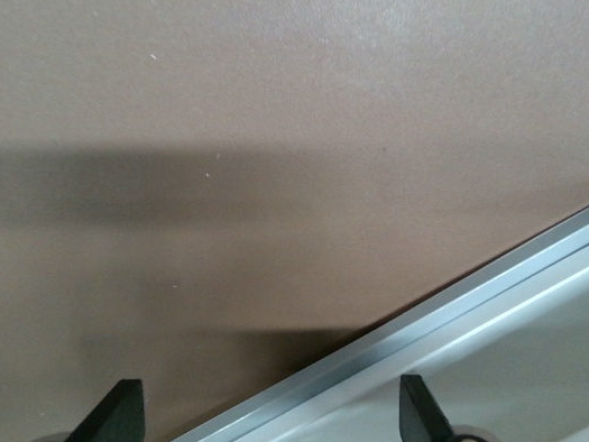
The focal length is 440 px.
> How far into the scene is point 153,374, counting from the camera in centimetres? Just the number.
19.4
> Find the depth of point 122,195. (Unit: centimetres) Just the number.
16.7
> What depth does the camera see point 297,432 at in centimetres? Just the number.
19.0
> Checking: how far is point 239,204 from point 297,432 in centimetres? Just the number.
10.4
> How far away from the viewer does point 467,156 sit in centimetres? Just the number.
17.0
